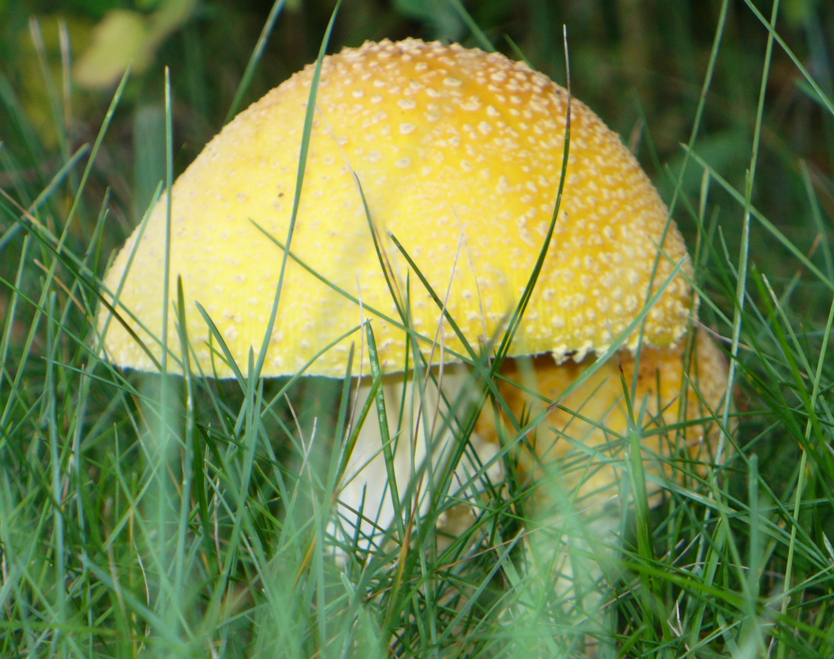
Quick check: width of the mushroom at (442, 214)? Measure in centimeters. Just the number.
9.3

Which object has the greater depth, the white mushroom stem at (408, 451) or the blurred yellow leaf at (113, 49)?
blurred yellow leaf

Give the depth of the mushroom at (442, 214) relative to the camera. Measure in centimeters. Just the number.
18.7

